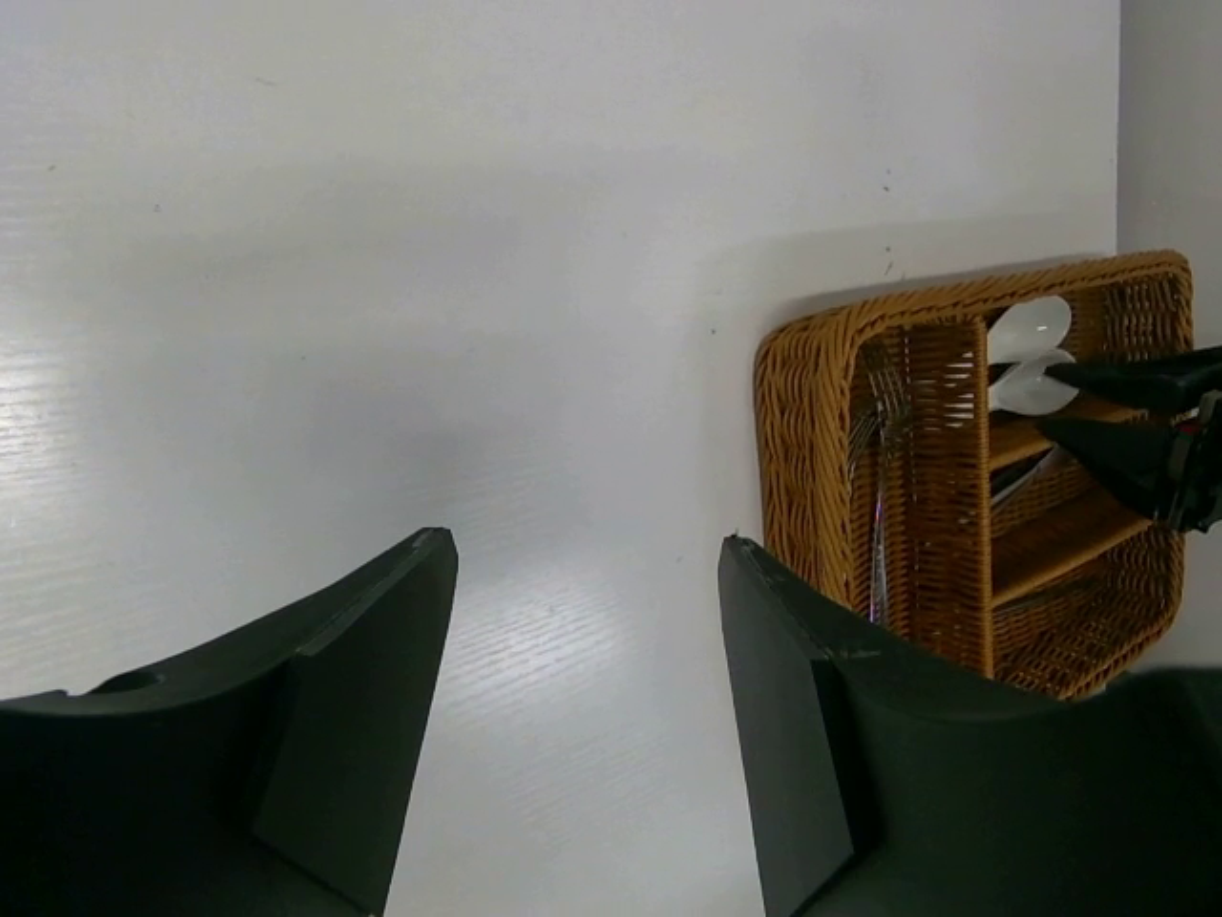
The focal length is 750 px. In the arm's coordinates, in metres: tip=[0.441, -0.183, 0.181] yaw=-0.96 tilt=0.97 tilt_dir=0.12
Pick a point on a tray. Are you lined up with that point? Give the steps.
Tray: at (802, 459)
Spot straight below the gripper: (353, 485)
Offset right in the picture ~ 0.203 m
Offset up in the picture ~ 0.006 m
Picture right, in the arm's axes = (cos(yaw), sin(yaw)) = (cos(-0.96), sin(-0.96)) = (0.574, -0.819)
Picture up, in the arm's axes = (-sin(yaw), cos(yaw)) = (0.819, 0.574)
Move = offset right * picture right + offset up * picture up = 0.203 * (0.574, -0.819) + 0.006 * (0.819, 0.574) = (0.121, -0.163) m
New position = tip + move = (0.441, -0.183) + (0.121, -0.163) = (0.562, -0.346) m
Length of the move = sqrt(0.121**2 + (-0.163)**2) = 0.203 m
Lined up (within 0.02 m)? 0.203 >= 0.02, so no
